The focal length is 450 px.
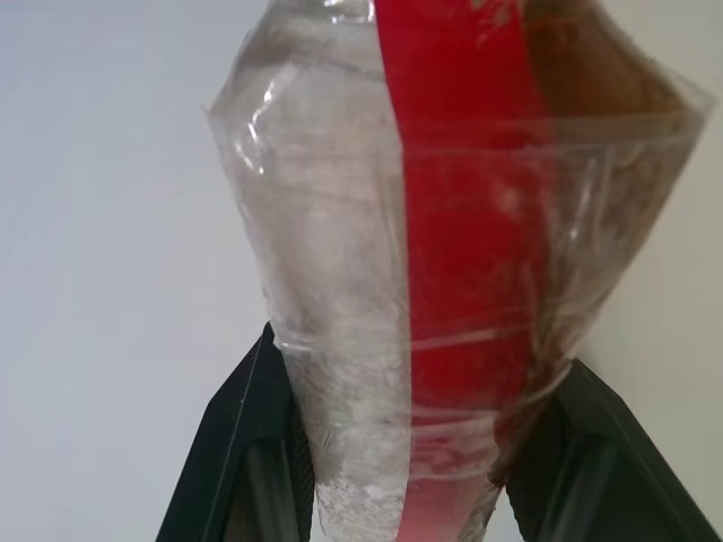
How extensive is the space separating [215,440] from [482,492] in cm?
4.4

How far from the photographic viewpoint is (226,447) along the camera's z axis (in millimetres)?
61

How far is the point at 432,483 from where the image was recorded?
70mm

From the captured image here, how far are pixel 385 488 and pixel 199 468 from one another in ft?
0.10

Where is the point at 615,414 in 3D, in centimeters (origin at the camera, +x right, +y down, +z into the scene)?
(3.9, 2.2, 6.7)

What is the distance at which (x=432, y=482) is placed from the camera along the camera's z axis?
0.07 meters

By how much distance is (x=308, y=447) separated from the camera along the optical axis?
7.4 cm

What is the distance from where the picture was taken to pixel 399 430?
0.07m

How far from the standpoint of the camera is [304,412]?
7.0 cm

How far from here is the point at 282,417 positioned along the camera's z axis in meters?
0.06

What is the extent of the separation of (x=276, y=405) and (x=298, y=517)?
0.03 m

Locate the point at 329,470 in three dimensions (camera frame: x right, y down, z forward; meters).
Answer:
(-0.005, 0.034, 0.077)

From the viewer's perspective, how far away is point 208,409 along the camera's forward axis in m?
0.07

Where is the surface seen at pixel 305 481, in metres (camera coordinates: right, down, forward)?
(-0.009, 0.036, 0.076)

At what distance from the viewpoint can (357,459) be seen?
0.07 metres
